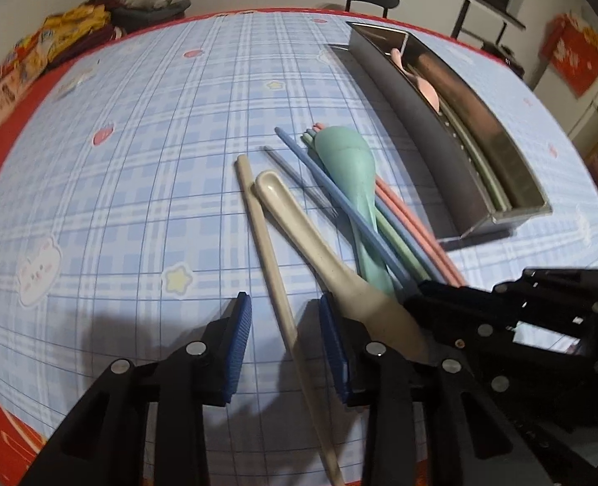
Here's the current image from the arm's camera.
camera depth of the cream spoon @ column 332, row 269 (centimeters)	13
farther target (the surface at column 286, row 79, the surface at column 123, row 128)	surface at column 286, row 79
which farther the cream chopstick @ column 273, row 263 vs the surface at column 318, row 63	surface at column 318, row 63
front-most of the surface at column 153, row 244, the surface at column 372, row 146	surface at column 153, row 244
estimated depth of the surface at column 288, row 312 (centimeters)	13
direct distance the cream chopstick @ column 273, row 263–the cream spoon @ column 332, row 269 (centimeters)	3
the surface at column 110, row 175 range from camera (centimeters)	15
